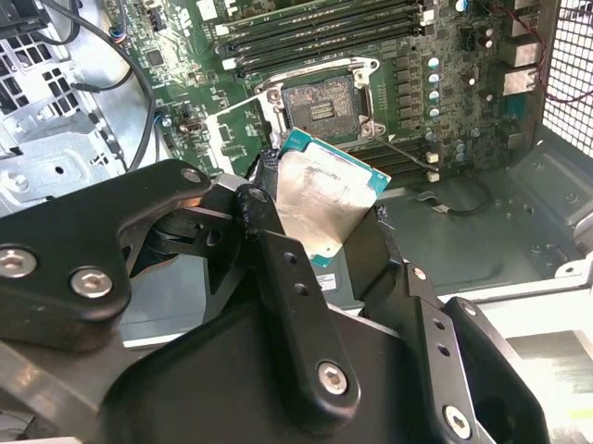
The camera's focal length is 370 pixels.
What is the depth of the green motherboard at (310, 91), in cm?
29.2
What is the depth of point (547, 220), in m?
0.25
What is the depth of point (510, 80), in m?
0.27
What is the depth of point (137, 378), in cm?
5.6
